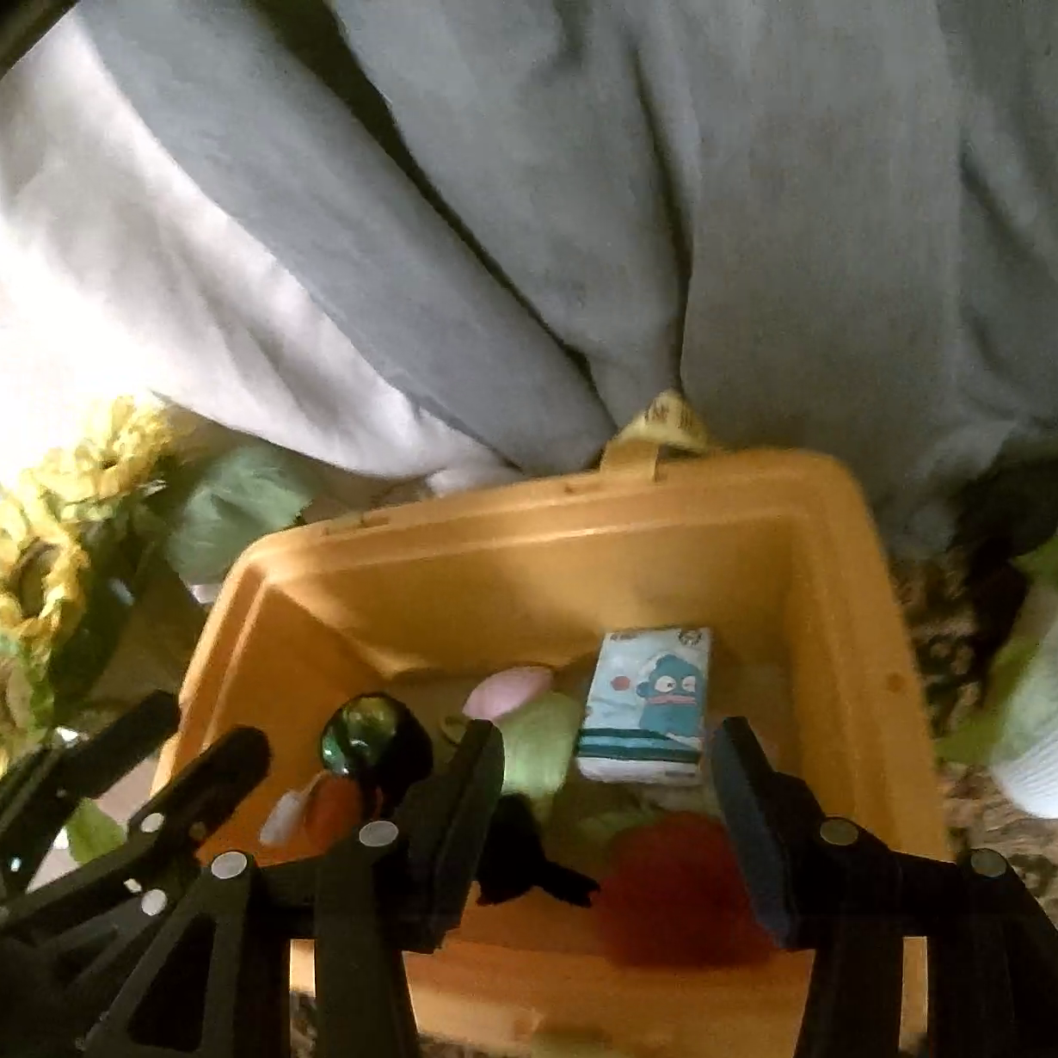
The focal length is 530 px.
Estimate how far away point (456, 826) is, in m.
0.08
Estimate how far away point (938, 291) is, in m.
0.14
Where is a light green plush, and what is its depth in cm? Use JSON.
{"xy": [544, 753], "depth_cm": 21.2}
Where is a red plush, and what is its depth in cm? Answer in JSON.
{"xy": [685, 887], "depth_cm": 17.1}
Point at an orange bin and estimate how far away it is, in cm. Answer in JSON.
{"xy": [531, 551], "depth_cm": 22.0}
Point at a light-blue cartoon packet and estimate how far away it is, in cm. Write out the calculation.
Location: (651, 702)
Endpoints: (587, 700), (704, 709)
Span in pixels = sqrt((704 - 587)^2 + (709 - 700)^2) = 117 px
Real span: about 5.1 cm
Distance from the camera = focal length * real span / span in pixels = 530 * 5.1 / 117 = 23.1 cm
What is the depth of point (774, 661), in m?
0.26
